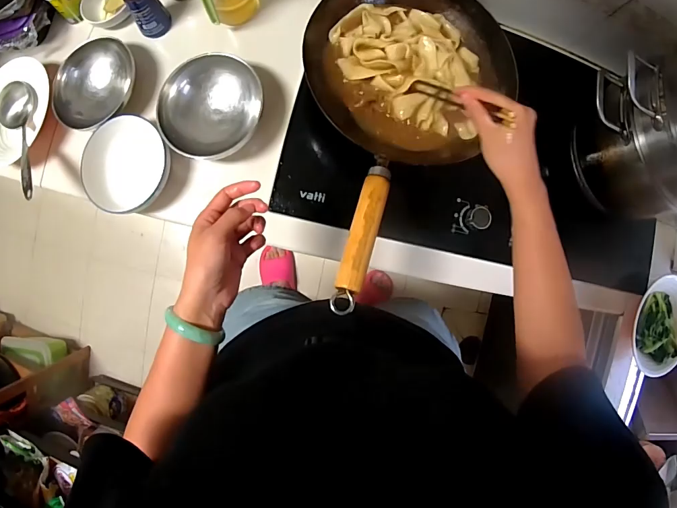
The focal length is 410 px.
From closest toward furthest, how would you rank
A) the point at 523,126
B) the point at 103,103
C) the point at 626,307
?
the point at 523,126 < the point at 103,103 < the point at 626,307

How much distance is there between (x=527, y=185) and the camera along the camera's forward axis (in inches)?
16.21

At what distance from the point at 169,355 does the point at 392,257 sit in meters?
0.397

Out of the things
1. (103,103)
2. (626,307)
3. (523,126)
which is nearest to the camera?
(523,126)

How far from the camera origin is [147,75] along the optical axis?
0.620 meters

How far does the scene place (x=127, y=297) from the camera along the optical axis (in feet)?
4.559

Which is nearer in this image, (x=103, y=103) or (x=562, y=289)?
(x=562, y=289)

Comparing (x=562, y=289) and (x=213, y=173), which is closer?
(x=562, y=289)

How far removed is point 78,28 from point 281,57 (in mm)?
433

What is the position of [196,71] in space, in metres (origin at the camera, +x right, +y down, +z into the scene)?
(-0.227, -0.281, 0.577)

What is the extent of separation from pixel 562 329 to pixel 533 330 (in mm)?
35

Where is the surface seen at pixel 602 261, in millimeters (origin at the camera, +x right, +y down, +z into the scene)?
(540, 23, 726)

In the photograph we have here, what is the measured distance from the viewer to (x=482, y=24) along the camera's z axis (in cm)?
54.8

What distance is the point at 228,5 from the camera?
57.8 cm

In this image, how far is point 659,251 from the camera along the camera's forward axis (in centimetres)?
70.7

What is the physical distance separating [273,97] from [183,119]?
0.164m

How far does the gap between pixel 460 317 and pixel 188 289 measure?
1300mm

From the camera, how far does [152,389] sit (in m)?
0.375

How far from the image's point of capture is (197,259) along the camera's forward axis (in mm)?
386

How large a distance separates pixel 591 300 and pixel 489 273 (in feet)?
0.983

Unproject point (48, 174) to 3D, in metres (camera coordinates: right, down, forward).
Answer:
(-0.554, -0.139, 0.632)

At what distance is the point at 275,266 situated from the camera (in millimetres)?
1404

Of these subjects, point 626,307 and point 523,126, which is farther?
point 626,307
